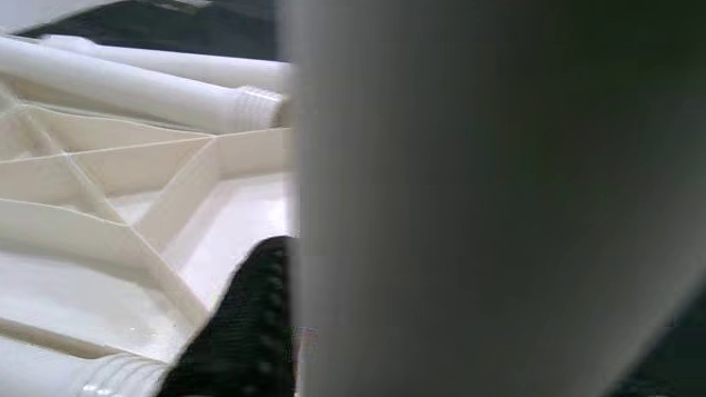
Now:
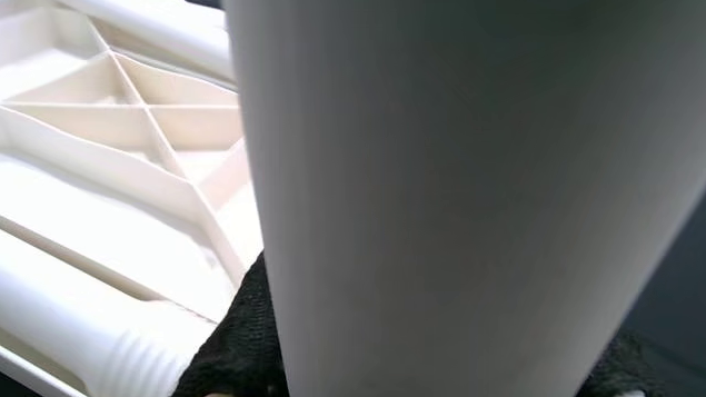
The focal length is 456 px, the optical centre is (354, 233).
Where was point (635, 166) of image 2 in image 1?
out of view
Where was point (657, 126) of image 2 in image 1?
out of view
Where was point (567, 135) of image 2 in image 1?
out of view
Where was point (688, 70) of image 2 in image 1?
out of view
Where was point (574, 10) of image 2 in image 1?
out of view
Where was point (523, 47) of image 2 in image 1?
out of view
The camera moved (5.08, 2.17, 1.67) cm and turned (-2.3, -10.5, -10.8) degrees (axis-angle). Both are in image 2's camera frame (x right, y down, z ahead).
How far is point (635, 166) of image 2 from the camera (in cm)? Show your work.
In image 1: out of view, so can't triangulate
Depth: about 4.2 cm
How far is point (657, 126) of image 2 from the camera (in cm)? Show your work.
In image 1: out of view, so can't triangulate
Depth: about 4.1 cm
